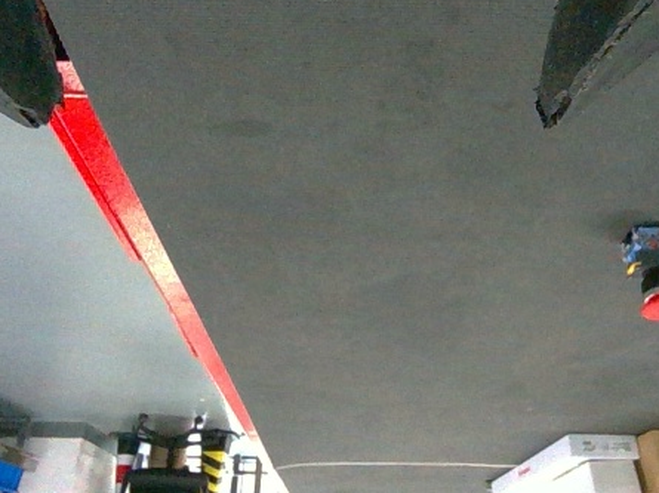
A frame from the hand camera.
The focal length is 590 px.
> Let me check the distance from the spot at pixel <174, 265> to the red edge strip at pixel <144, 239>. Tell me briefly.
Around 52 mm, point to point.
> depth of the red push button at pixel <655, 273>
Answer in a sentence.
Its depth is about 485 mm.
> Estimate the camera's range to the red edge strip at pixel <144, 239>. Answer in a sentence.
The camera is 566 mm from the red edge strip at pixel <144, 239>.
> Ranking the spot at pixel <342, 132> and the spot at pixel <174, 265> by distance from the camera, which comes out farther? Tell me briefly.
Farther: the spot at pixel <174, 265>
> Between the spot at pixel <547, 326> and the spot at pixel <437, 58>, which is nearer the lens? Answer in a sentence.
It's the spot at pixel <437, 58>.
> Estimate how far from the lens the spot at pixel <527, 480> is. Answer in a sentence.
It's about 1335 mm away.
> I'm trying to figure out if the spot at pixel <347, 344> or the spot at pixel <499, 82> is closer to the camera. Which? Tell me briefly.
The spot at pixel <499, 82>.
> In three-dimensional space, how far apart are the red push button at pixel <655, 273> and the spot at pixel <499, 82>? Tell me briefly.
About 236 mm, straight-line.
